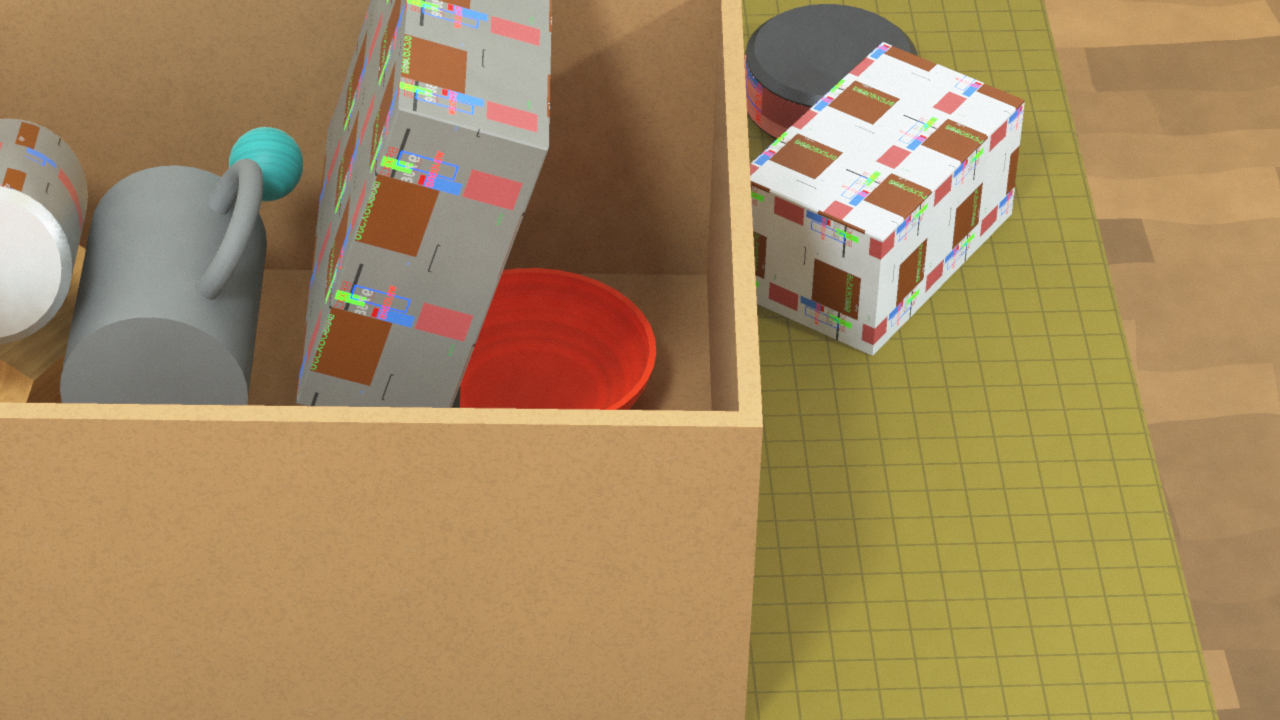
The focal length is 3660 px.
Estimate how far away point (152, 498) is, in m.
1.406
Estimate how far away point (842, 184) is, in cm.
166.0
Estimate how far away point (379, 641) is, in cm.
145.8
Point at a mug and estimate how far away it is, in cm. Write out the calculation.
Position in the image: (169, 290)
Edges: (81, 271), (260, 293)
Span in pixels = sqrt((260 - 81)^2 + (293 - 271)^2) = 180 px
True span ≈ 7.4 cm
Depth = focal length * true span / span in pixels = 3660 * 7.4 / 180 = 150.5 cm
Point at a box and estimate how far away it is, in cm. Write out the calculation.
Position in the image: (881, 195)
Edges: (803, 116), (957, 267)
Span in pixels = sqrt((957 - 803)^2 + (267 - 116)^2) = 216 px
True span ≈ 10.3 cm
Depth = focal length * true span / span in pixels = 3660 * 10.3 / 216 = 174.5 cm
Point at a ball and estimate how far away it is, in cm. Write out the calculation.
Position in the image: (271, 159)
Edges: (244, 135), (294, 187)
Span in pixels = sqrt((294 - 244)^2 + (187 - 135)^2) = 72 px
True span ≈ 3.1 cm
Depth = focal length * true span / span in pixels = 3660 * 3.1 / 72 = 157.6 cm
